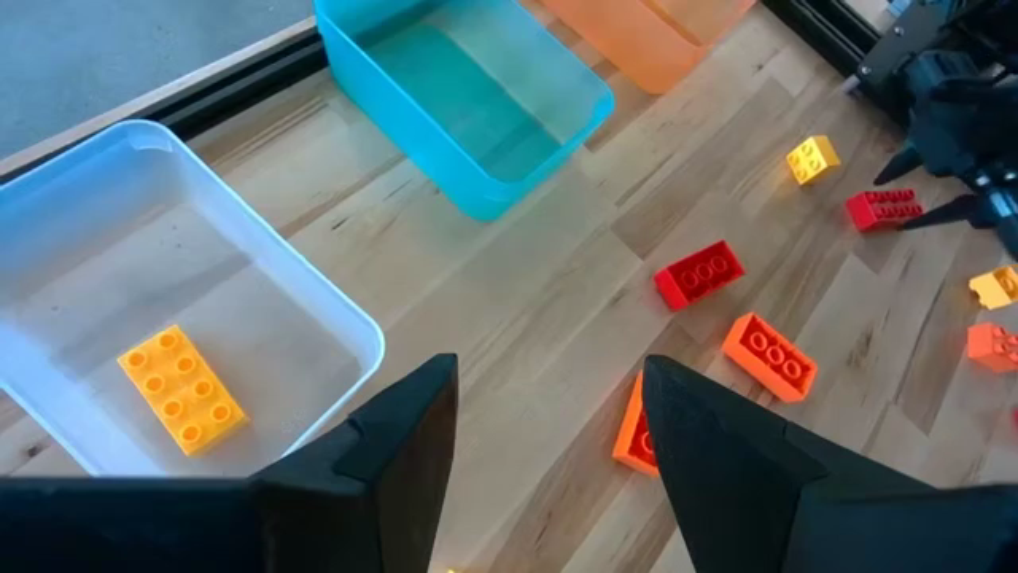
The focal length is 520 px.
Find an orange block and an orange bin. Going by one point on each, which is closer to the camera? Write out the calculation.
Orange block: pixel (170, 374), depth ≈ 27.0 cm
Orange bin: pixel (656, 37), depth ≈ 42.5 cm
Comparison: 27.0 < 42.5
Answer: orange block
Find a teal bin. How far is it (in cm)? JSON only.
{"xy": [485, 101], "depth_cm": 41.8}
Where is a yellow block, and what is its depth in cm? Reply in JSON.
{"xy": [815, 158], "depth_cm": 46.5}
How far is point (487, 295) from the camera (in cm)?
35.9
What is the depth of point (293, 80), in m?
0.374
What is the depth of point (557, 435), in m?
0.336
